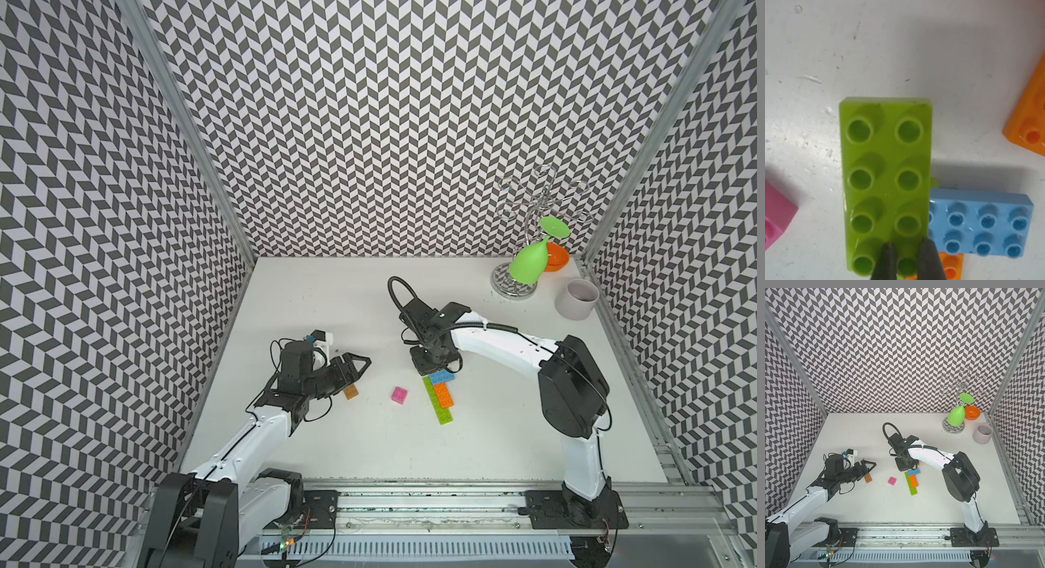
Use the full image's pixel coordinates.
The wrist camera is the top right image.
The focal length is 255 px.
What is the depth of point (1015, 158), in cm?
14.2
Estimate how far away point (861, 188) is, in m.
0.083
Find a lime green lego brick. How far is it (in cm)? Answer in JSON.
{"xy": [886, 181], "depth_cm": 8.4}
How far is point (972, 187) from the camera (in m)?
0.148
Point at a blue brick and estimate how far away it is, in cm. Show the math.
Position in the image: (979, 227)
Endpoints: (978, 254), (982, 191)
Size in the image = √((982 − 978)² + (254 − 191)²) = 63 px
Actual size ≈ 3.2 cm
Distance from the camera = focal length × actual size ÷ size in the image = 255 × 3.2 ÷ 63 = 13.0 cm
